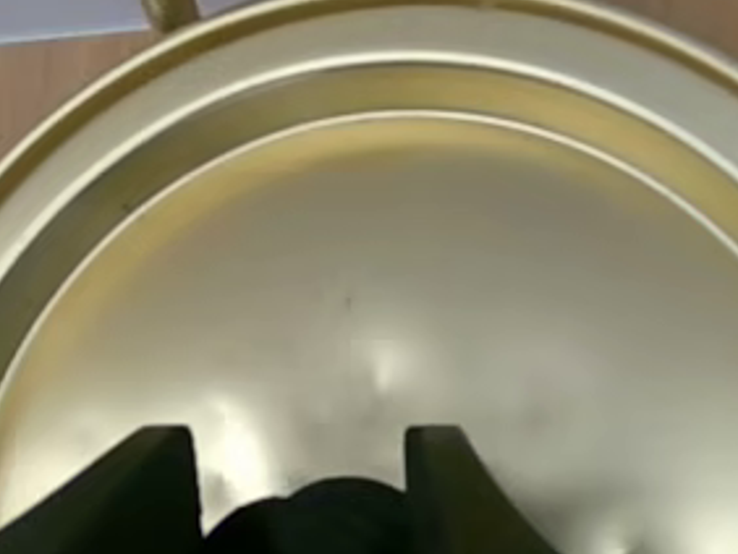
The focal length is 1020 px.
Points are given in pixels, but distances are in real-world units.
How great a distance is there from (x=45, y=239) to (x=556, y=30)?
8.3 cm

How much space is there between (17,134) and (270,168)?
136mm

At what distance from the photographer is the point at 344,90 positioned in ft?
0.491

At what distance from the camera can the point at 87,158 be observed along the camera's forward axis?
15.7 cm

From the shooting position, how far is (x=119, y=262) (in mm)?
162

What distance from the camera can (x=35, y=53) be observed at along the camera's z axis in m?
0.270

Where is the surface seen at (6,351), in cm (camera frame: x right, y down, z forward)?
(-5.7, 1.1, 16.2)

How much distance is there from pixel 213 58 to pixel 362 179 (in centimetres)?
2.9

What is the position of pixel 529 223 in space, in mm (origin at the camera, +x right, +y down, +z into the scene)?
(23, -8, 145)

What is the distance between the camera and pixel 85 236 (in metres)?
0.161

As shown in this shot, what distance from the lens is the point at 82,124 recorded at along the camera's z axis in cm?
15.9

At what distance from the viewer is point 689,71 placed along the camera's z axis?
0.135 m

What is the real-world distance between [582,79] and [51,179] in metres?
0.082

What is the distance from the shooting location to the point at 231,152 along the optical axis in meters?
0.158

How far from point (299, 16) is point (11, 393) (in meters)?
0.074

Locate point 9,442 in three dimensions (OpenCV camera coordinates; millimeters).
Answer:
(-56, 26, 162)

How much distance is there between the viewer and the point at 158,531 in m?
0.110
